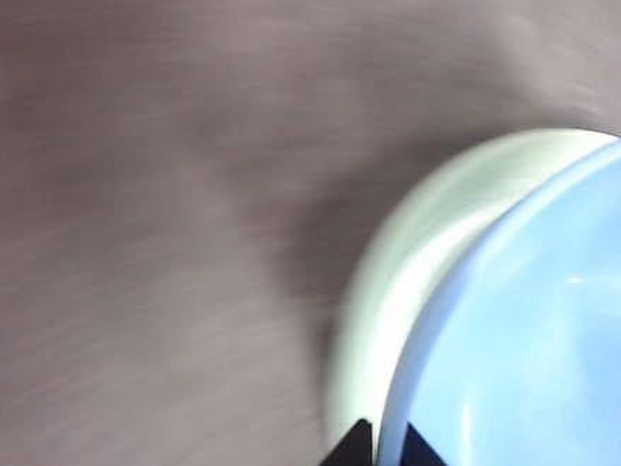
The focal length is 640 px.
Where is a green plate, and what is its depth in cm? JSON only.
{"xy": [427, 233], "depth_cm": 25.2}
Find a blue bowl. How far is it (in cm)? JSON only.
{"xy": [613, 368], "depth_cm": 17.9}
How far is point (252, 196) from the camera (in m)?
0.25
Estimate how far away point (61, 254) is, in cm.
22.2
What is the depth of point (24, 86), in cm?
22.0
